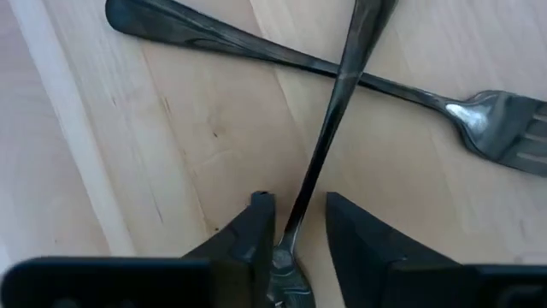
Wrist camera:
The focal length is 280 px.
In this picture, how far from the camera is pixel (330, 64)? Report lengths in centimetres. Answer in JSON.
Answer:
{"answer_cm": 9.5}
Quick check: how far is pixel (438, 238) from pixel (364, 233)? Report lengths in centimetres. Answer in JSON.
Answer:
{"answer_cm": 4.2}
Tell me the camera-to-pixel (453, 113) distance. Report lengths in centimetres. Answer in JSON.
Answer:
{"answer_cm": 9.1}
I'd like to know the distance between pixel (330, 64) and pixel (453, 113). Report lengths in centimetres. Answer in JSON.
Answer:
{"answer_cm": 4.4}
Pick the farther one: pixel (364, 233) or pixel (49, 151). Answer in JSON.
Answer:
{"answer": "pixel (49, 151)"}
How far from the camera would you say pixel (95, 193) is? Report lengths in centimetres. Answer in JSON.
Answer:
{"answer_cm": 11.4}
